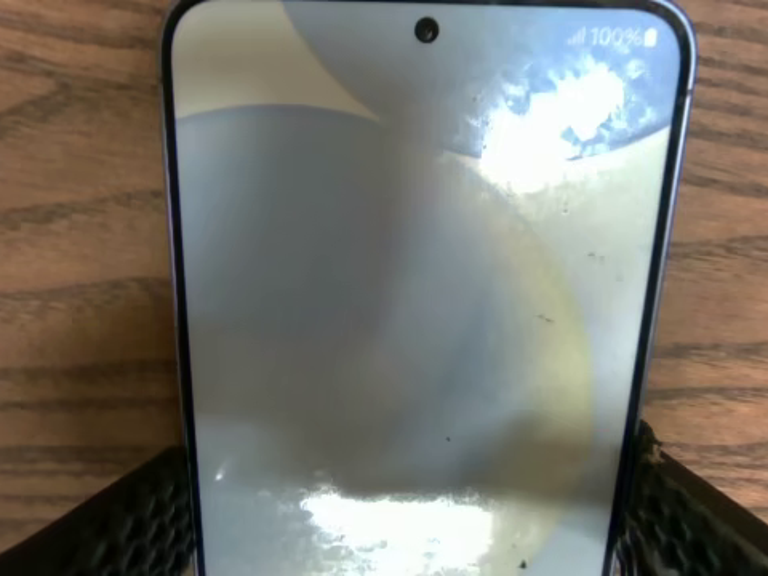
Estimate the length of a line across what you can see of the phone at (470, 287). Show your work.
Physical size ~ 7.6 cm
Edges: (175, 287), (658, 287)
Size in the image = 658 - 175 = 483 px
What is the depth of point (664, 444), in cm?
9.5
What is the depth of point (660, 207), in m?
0.08
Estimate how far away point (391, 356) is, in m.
0.08
